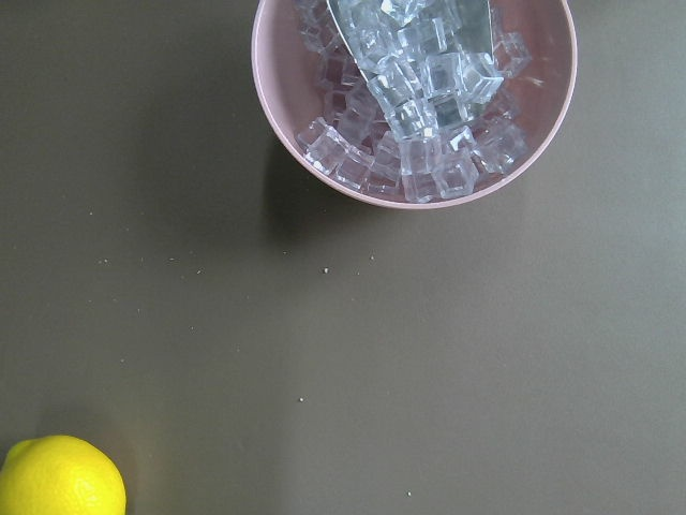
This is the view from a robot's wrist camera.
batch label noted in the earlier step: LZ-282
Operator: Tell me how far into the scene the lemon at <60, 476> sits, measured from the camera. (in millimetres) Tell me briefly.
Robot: 311 millimetres or so.
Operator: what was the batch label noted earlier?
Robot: LZ-282
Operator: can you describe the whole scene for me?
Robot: a round pink container full of clear cubes sits at the top, with a shiny metal scoop holding some of the cubes. a bright yellow lemon is partly in view at the bottom left. the rest is a plain grey-brown surface with a few tiny pale specks on it.
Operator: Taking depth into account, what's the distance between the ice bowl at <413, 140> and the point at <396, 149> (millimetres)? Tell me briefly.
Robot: That's roughly 20 millimetres.
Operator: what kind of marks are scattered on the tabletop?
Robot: tiny pale specks
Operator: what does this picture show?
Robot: a pink bowl of clear ice-like cubes with a metal scoop in it, and a lemon near the corner of a dark grey surface.
